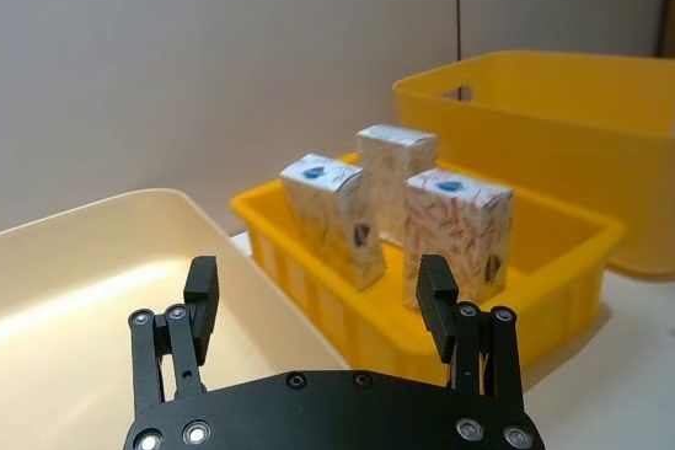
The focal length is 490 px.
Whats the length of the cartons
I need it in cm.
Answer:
11
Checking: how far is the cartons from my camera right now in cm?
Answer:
35
